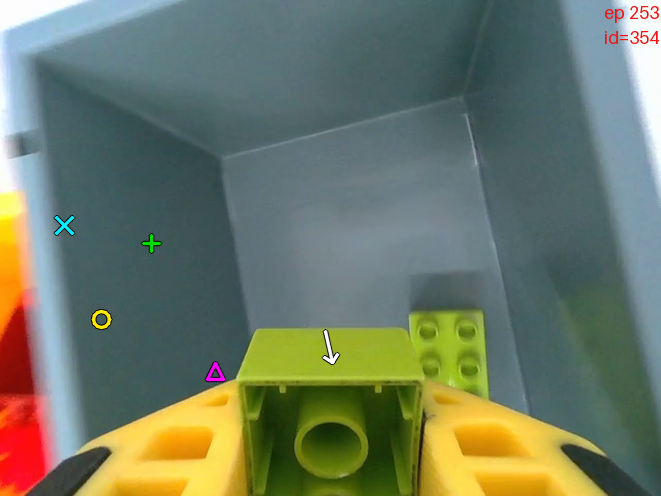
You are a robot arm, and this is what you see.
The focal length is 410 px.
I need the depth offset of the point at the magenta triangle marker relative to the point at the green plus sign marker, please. 0.025 m.
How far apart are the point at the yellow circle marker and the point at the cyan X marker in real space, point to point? 0.029 m.
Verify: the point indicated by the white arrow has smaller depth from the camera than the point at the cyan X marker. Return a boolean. True
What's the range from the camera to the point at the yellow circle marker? 0.119 m.
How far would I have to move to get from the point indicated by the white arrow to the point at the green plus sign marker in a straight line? 0.104 m.
